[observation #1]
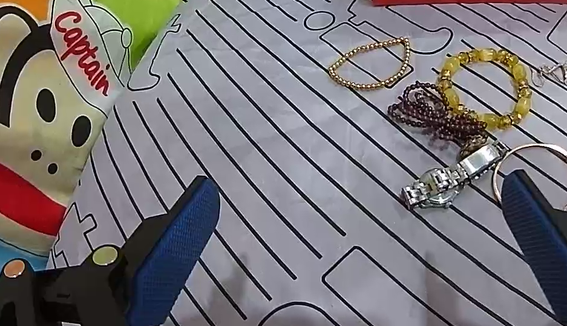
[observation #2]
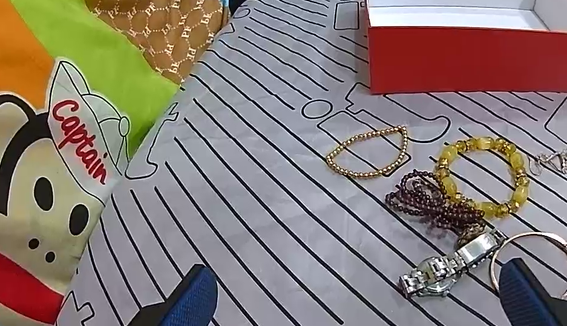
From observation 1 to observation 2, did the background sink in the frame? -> yes
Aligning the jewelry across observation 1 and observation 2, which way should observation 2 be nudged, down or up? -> up
